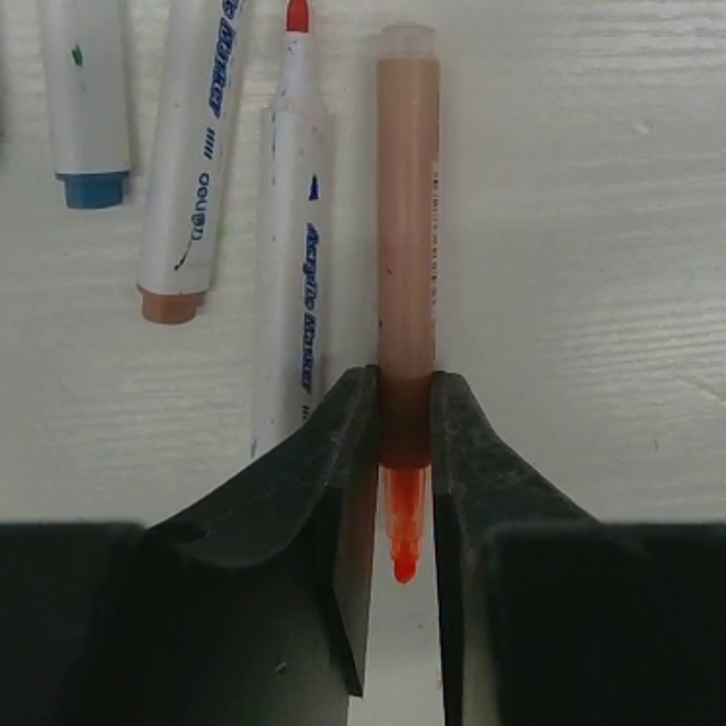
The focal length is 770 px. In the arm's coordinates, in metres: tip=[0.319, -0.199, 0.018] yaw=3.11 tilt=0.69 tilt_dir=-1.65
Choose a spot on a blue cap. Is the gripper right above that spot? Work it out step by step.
Blue cap: at (90, 192)
Where the gripper would land: (406, 384)
Gap right in the image ≈ -0.056 m
Gap up in the image ≈ 0.038 m
Image right, in the arm's axes = (cos(yaw), sin(yaw)) = (cos(3.11), sin(3.11)) = (-1.000, 0.032)
Image up, in the arm's axes = (-sin(yaw), cos(yaw)) = (-0.032, -1.000)
Move = gap right * image right + gap up * image up = -0.056 * (-1.000, 0.032) + 0.038 * (-0.032, -1.000) = (0.055, -0.040) m
Goal = tip + move = (0.319, -0.199) + (0.055, -0.040) = (0.374, -0.239) m
Length of the move = sqrt(0.055^2 + (-0.040)^2) = 0.068 m
Lined up (within 0.02 m)? 0.068 >= 0.02, so no
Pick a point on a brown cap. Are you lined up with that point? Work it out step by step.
Brown cap: at (161, 309)
Where the gripper would land: (406, 384)
Gap right in the image ≈ -0.047 m
Gap up in the image ≈ 0.016 m
Image right, in the arm's axes = (cos(yaw), sin(yaw)) = (cos(3.11), sin(3.11)) = (-1.000, 0.032)
Image up, in the arm's axes = (-sin(yaw), cos(yaw)) = (-0.032, -1.000)
Move = gap right * image right + gap up * image up = -0.047 * (-1.000, 0.032) + 0.016 * (-0.032, -1.000) = (0.046, -0.018) m
Goal = tip + move = (0.319, -0.199) + (0.046, -0.018) = (0.365, -0.217) m
Length of the move = sqrt(0.046^2 + (-0.018)^2) = 0.049 m
Lined up (within 0.02 m)? 0.049 >= 0.02, so no
